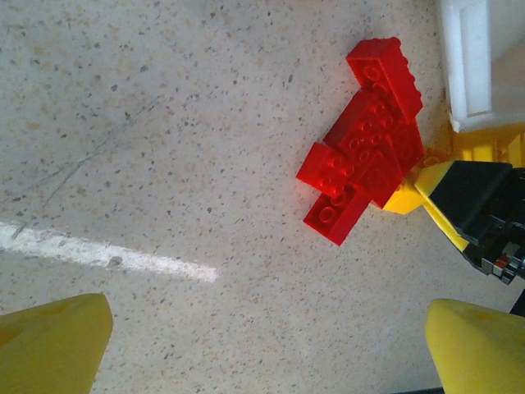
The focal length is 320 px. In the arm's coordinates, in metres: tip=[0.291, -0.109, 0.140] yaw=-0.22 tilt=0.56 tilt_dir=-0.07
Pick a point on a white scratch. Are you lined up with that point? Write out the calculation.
White scratch: pixel (52, 244)
Where the gripper would land: (157, 183)
Offset right in the picture ≈ -0.063 m
Offset up in the picture ≈ -0.025 m
Picture right, in the arm's axes = (cos(yaw), sin(yaw)) = (cos(-0.22), sin(-0.22)) = (0.976, -0.218)
Picture up, in the arm's axes = (-sin(yaw), cos(yaw)) = (0.218, 0.976)
Move = offset right · picture right + offset up · picture up = -0.063 · (0.976, -0.218) + (-0.025) · (0.218, 0.976) = (-0.067, -0.011) m
New position = tip + move = (0.291, -0.109) + (-0.067, -0.011) = (0.224, -0.120) m
Length of the move = √((-0.067)² + (-0.011)²) = 0.068 m
Lined up (within 0.02 m)? 0.068 ≥ 0.02, so no
